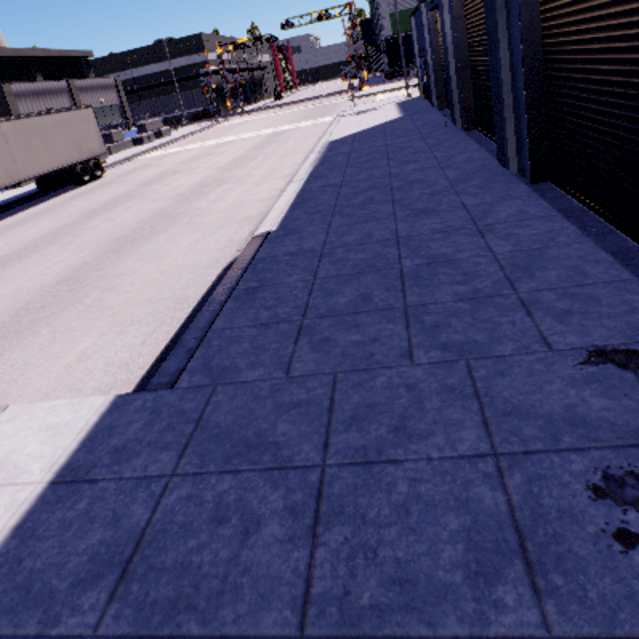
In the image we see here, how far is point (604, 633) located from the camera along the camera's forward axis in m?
2.76

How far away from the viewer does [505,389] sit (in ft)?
14.7

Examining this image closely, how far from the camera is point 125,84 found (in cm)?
6629

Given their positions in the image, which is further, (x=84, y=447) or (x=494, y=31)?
(x=494, y=31)

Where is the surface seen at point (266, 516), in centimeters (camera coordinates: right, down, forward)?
(-38, 133, 378)

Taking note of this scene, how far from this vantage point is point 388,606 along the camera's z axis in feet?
10.1

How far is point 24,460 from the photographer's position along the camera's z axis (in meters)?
4.89

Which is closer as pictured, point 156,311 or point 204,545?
point 204,545

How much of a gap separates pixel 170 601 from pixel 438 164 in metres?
11.7

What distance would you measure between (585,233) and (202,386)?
5.68 meters

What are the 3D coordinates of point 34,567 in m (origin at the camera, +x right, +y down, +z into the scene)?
(-1.98, 1.68, 3.77)

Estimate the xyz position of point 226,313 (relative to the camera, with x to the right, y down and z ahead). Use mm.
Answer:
(-1275, -133, 6991)

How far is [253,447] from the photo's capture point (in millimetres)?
4436

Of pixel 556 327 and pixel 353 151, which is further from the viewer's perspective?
pixel 353 151

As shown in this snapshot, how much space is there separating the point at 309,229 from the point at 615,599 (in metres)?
7.74

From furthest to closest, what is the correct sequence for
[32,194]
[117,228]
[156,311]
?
1. [32,194]
2. [117,228]
3. [156,311]

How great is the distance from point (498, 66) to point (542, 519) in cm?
943

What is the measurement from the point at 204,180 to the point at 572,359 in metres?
17.6

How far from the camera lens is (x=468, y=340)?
17.2 ft

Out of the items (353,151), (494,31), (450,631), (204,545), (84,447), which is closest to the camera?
(450,631)

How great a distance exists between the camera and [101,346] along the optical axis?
7454 millimetres

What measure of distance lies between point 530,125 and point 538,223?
9.51ft

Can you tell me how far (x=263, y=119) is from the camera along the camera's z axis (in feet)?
154
